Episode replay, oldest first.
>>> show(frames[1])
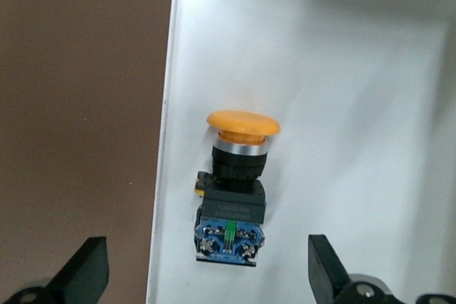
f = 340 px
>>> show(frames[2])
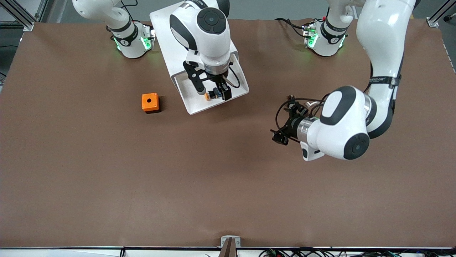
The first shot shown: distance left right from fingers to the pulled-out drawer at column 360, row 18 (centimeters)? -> 8.6 centimeters to the right
